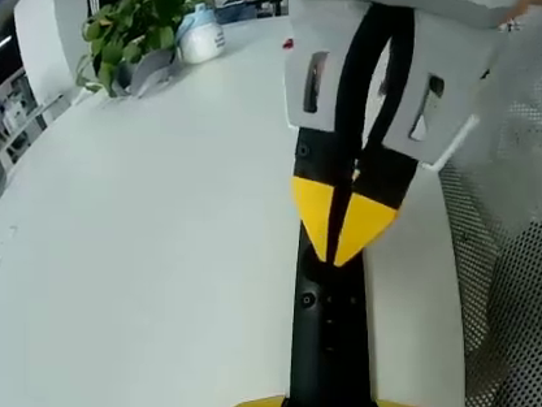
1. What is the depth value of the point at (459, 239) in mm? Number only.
160
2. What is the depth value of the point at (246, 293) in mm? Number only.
154
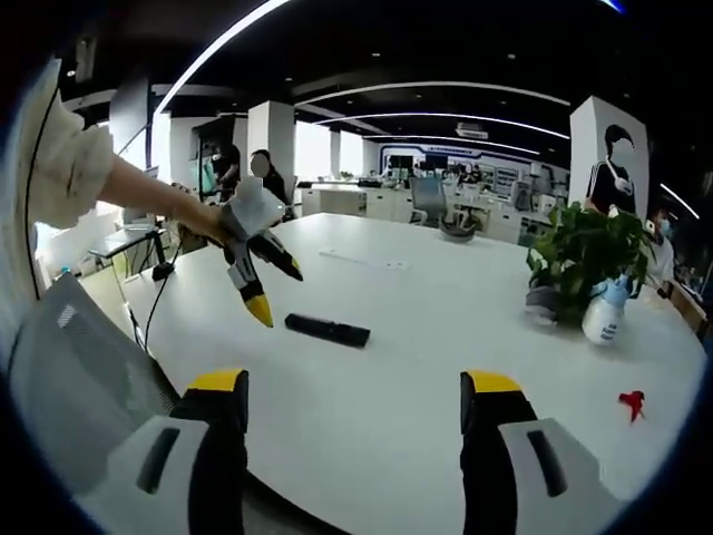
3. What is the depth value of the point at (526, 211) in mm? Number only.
2526
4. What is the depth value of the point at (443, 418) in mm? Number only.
224
